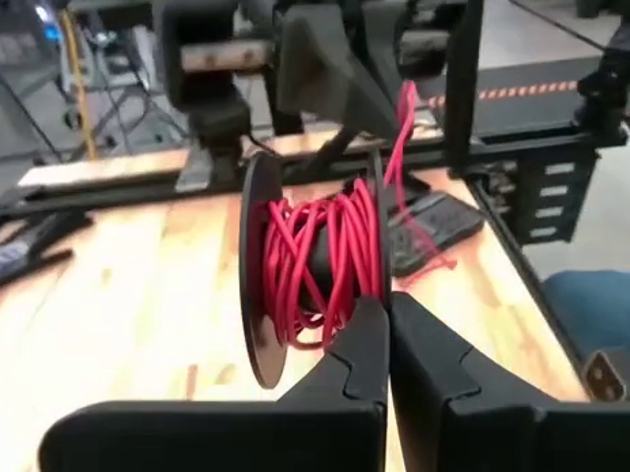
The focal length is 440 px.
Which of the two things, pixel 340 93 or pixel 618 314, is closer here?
pixel 340 93

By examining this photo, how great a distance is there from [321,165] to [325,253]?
595 millimetres

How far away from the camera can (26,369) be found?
48.2 cm

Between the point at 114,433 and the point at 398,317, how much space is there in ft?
0.211

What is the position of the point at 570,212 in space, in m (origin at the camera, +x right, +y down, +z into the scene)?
(0.454, -0.041, 0.753)

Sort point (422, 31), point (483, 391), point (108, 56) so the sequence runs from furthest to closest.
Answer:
point (108, 56) → point (422, 31) → point (483, 391)

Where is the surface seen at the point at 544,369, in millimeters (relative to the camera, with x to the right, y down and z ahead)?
(221, 128, 407)

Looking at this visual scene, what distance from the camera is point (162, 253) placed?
610mm

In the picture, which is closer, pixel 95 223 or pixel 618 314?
pixel 618 314

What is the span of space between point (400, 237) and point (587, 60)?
347.9 cm

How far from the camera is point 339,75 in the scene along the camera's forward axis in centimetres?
21.9

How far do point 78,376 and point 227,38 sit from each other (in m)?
0.395

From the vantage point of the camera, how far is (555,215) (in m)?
0.755

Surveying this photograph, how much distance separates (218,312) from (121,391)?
12.6 centimetres

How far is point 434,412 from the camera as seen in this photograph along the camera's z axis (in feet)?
0.208

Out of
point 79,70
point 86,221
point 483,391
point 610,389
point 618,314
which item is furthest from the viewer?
point 79,70

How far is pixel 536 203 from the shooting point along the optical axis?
74.2 centimetres

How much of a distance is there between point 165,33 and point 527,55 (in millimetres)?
3812

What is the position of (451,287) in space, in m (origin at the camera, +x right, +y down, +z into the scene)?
(0.158, 0.060, 0.503)

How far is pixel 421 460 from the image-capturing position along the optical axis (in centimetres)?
7.1

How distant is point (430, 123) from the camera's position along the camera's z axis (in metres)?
0.833

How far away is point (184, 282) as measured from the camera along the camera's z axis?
1.840ft

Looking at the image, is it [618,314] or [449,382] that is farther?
[618,314]
